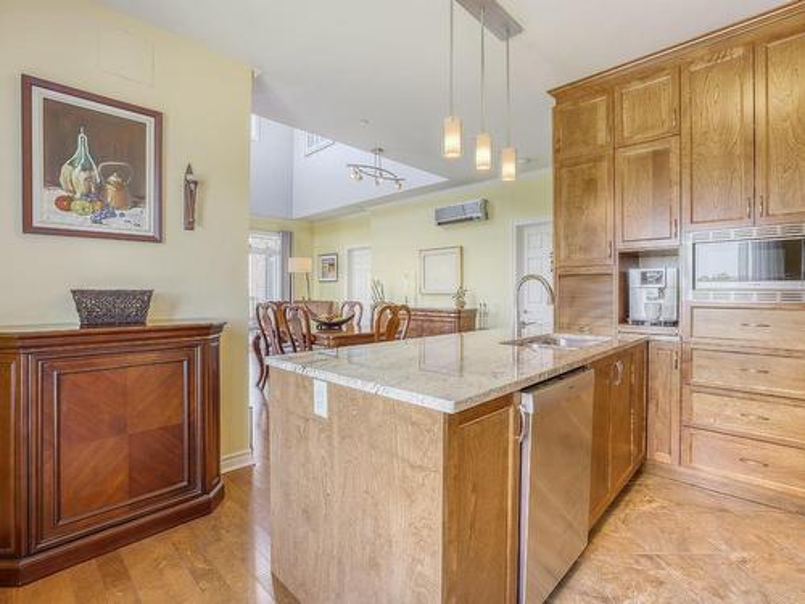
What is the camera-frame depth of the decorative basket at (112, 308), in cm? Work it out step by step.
Opposite edges: (73, 301), (151, 301)
True size parallel to the image plane: about 37.9 cm
Size in pixels = 151 - 73 = 78 px
Focal length: about 430 px
Depth = focal length * true size / size in pixels = 430 * 37.9 / 78 = 208.9 cm
